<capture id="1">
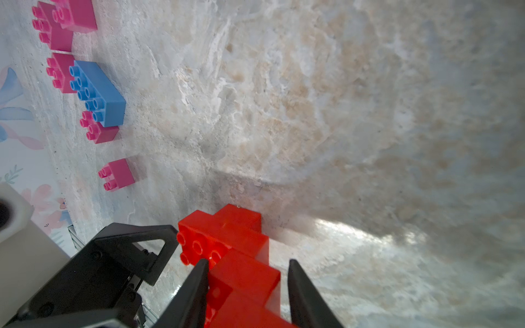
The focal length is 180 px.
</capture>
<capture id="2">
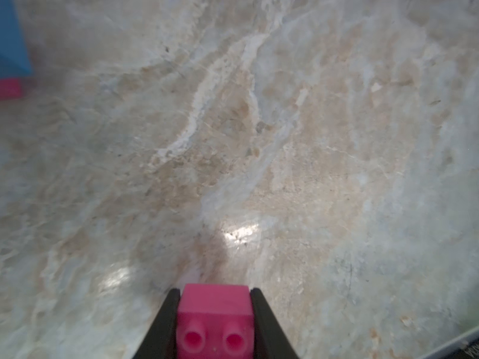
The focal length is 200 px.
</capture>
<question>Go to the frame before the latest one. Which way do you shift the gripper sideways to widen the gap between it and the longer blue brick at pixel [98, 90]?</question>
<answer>Right</answer>
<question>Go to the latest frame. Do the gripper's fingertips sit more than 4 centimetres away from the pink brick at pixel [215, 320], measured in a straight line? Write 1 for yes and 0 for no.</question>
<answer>0</answer>
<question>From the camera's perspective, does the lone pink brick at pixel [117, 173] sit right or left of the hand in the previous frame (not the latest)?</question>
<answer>Left</answer>
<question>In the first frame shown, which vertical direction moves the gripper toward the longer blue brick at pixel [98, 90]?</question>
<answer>Up</answer>
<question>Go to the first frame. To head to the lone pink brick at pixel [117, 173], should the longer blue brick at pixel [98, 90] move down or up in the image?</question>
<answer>Down</answer>
